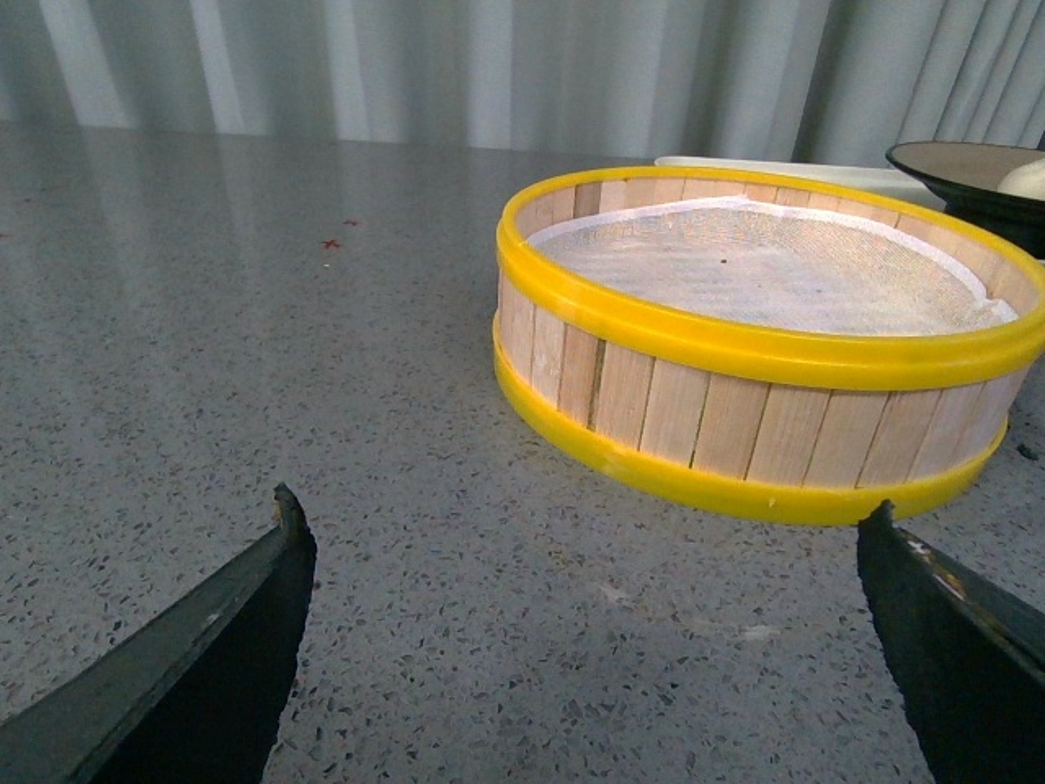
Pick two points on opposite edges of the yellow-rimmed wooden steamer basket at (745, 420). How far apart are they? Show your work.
Actual size ≈ 18.2 cm
Edges: (498, 311), (1021, 381)
Size in pixels = √((1021 - 498)² + (381 - 311)²) = 528 px
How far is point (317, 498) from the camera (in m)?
0.215
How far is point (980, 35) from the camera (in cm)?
63.2
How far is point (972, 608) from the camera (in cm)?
7.7
